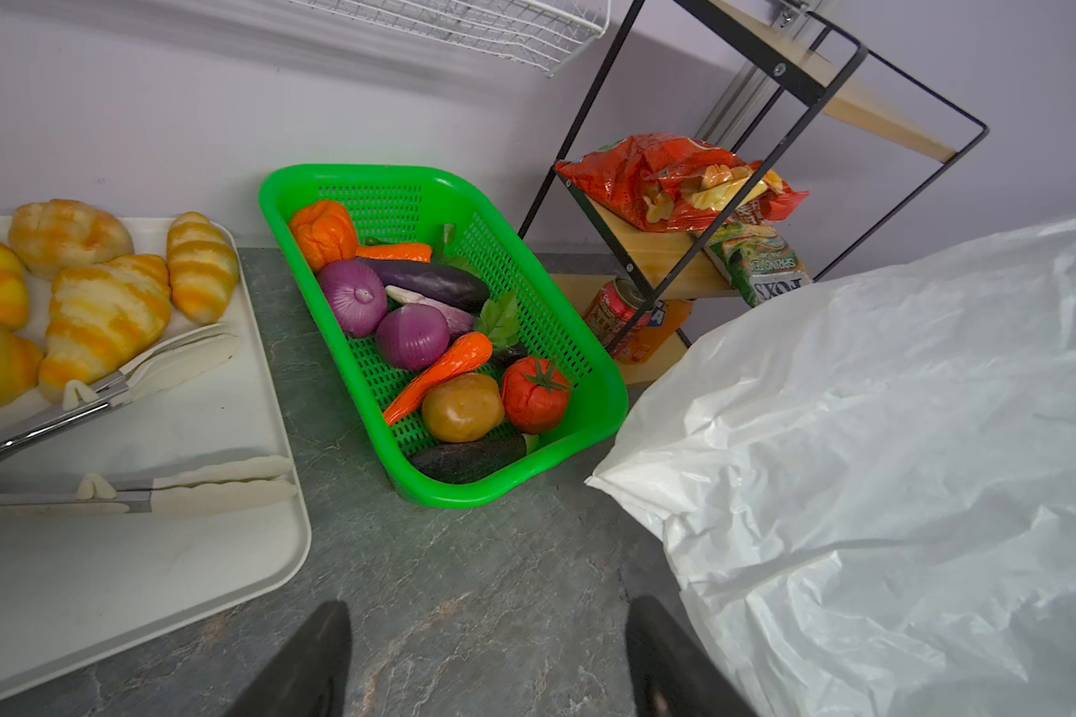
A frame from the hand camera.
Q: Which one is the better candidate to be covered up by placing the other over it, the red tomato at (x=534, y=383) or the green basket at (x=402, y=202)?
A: The red tomato
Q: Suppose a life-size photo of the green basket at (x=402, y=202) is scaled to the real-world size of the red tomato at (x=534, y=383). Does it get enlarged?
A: No
